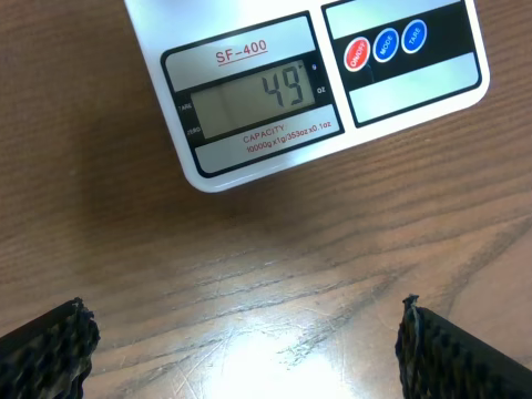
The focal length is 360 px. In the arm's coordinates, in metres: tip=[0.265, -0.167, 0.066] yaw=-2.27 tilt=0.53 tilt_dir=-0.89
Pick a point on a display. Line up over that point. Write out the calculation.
Display: pixel (273, 92)
Going straight down, the gripper lands at: (229, 283)
Gap right in the picture ≈ 0.016 m
Gap up in the picture ≈ 0.083 m
Picture right, in the arm's axes = (cos(yaw), sin(yaw)) = (cos(-2.27), sin(-2.27)) = (-0.644, -0.765)
Picture up, in the arm's axes = (-sin(yaw), cos(yaw)) = (0.765, -0.644)
Move = gap right × picture right + gap up × picture up = 0.016 × (-0.644, -0.765) + 0.083 × (0.765, -0.644) = (0.053, -0.066) m
Goal = tip + move = (0.265, -0.167) + (0.053, -0.066) = (0.318, -0.233) m
Length of the move = √(0.053² + (-0.066)²) = 0.085 m
Lined up before moving (within 0.02 m)? 0.085 ≥ 0.02, so no
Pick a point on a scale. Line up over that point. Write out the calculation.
Scale: pixel (289, 79)
Going straight down, the gripper lands at: (229, 283)
Gap right in the picture ≈ 0.023 m
Gap up in the picture ≈ 0.089 m
Picture right, in the arm's axes = (cos(yaw), sin(yaw)) = (cos(-2.27), sin(-2.27)) = (-0.644, -0.765)
Picture up, in the arm's axes = (-sin(yaw), cos(yaw)) = (0.765, -0.644)
Move = gap right × picture right + gap up × picture up = 0.023 × (-0.644, -0.765) + 0.089 × (0.765, -0.644) = (0.053, -0.075) m
Goal = tip + move = (0.265, -0.167) + (0.053, -0.075) = (0.318, -0.242) m
Length of the move = √(0.053² + (-0.075)²) = 0.092 m
Lined up before moving (within 0.02 m)? 0.092 ≥ 0.02, so no
